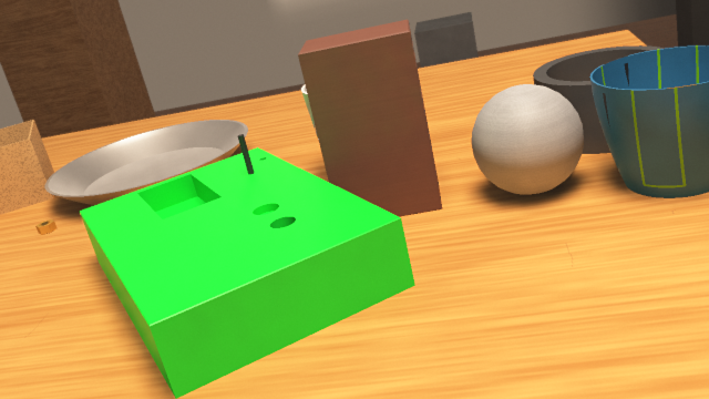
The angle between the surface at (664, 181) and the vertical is 17°.
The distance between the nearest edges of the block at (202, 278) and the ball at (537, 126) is 83 mm.
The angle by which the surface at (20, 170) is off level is 90°.
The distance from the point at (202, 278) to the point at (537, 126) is 204 mm.
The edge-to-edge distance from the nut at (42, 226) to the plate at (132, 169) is 19 mm.
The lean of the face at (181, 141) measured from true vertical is 54°.
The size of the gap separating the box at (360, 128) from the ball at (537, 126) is 25 mm.
